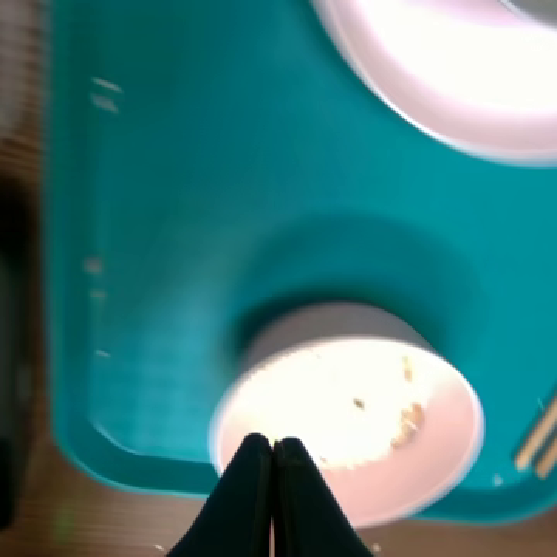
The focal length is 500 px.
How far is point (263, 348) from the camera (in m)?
0.230
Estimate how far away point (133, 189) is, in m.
0.211
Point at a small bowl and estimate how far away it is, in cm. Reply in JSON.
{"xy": [415, 471], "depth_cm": 25.6}
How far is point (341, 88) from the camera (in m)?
0.194
